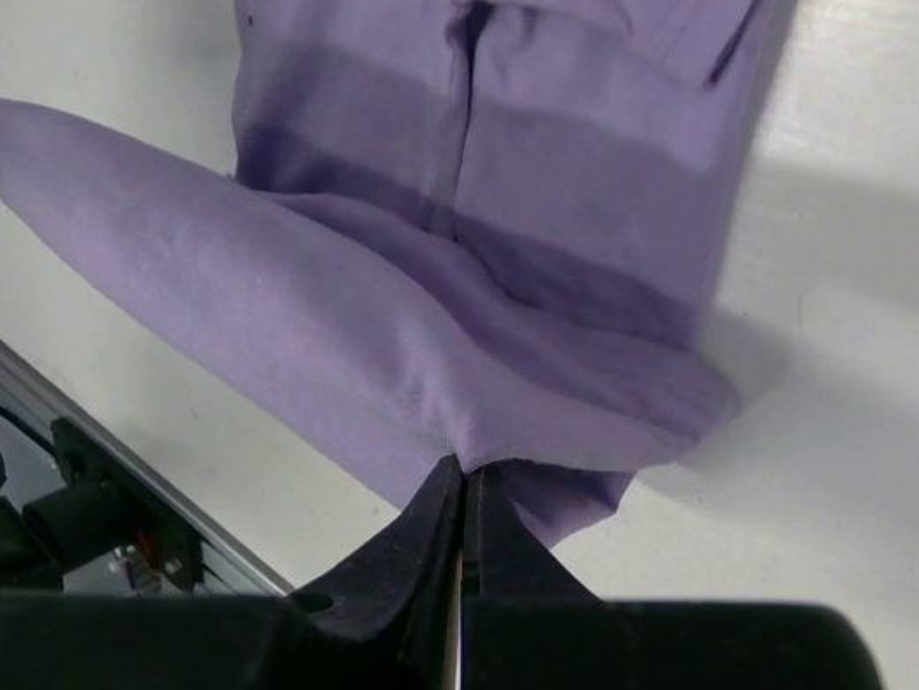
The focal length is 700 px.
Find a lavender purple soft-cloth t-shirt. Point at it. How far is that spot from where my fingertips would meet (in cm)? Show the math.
Where the fingertips would meet: pixel (469, 469), depth ≈ 14.9 cm
Lavender purple soft-cloth t-shirt: pixel (457, 249), depth ≈ 25.8 cm
Forward = object depth - fingertip depth = 25.8 - 14.9 = 10.9 cm
Right of the fingertips ≈ -0.8 cm
Down from the fingertips ≈ -6.8 cm
Distance = sqrt(forward^2 + right^2 + down^2) = sqrt(10.9^2 + (-0.8)^2 + (-6.8)^2) = 12.9 cm
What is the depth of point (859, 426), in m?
0.206
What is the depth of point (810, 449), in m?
0.217
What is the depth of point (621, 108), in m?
0.214
